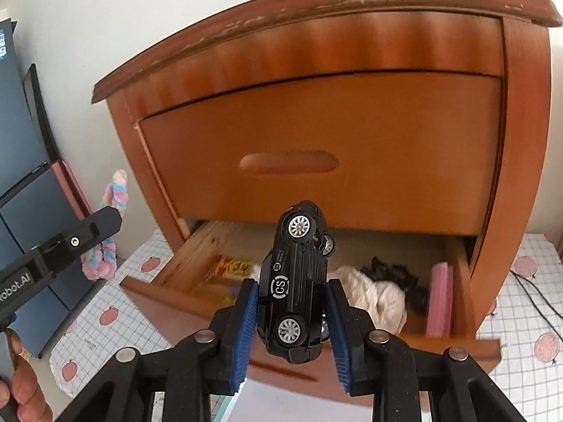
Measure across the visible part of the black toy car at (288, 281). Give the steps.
Actual size ≈ 2.9 cm
Opposite edges: (260, 279), (325, 284)
Size in the image = √((325 - 260)² + (284 - 279)²) = 65 px
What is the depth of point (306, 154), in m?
0.248
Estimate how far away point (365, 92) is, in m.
0.194
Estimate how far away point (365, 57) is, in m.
0.174
